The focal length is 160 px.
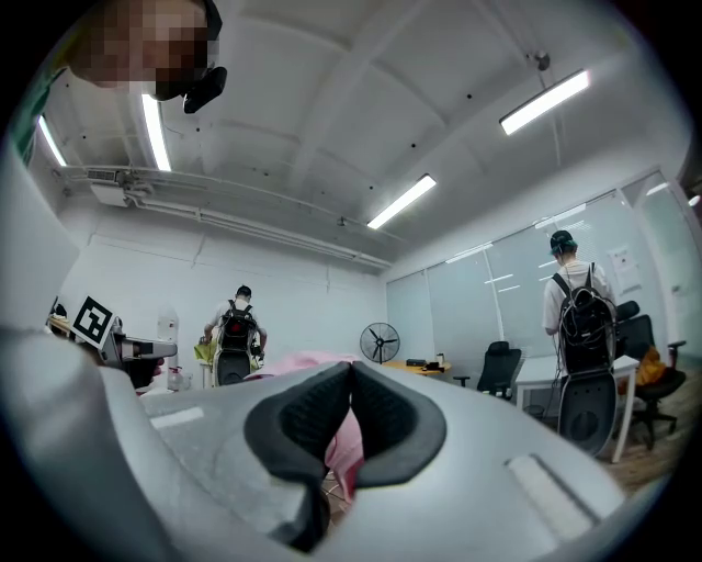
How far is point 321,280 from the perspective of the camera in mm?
3352

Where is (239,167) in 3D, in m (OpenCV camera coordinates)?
(-2.051, -2.020, 2.252)

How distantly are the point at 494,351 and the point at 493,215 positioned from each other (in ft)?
6.582

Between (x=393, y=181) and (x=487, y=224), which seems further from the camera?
(x=393, y=181)

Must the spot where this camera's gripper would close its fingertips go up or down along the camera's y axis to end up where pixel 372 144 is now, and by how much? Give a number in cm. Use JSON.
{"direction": "up", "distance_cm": 213.7}

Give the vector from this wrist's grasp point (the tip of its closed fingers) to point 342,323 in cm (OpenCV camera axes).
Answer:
(-23.1, 82.8, 319.6)

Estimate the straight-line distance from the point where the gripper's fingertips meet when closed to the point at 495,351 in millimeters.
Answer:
2517

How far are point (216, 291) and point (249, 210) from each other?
66.26 inches

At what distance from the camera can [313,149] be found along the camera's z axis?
2.167 meters

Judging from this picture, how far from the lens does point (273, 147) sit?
203.9 centimetres

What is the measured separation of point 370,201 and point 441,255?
1.800 meters

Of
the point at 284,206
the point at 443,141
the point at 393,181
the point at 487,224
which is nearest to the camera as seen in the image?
the point at 443,141

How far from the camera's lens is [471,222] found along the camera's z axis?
7.713ft

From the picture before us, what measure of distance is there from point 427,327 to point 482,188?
2641mm

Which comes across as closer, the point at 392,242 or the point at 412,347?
the point at 412,347

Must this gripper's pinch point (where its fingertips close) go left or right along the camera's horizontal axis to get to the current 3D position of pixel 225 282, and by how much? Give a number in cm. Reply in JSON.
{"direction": "left", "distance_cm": 216.8}

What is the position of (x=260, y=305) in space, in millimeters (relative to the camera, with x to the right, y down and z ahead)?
(-1611, 436, 2589)

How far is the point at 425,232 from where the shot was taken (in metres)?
3.176

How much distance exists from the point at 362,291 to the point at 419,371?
7.259 ft

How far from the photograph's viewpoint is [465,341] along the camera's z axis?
2.127m

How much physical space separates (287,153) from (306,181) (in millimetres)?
651

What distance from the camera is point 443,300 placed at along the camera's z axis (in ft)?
8.530

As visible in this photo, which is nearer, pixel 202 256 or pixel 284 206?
pixel 202 256

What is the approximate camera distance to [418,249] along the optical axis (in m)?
3.267

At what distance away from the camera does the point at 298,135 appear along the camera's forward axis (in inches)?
75.50

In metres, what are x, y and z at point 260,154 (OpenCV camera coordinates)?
(-1.547, -2.079, 2.107)

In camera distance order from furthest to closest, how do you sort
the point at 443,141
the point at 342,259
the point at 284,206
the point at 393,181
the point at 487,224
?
the point at 342,259
the point at 284,206
the point at 393,181
the point at 487,224
the point at 443,141
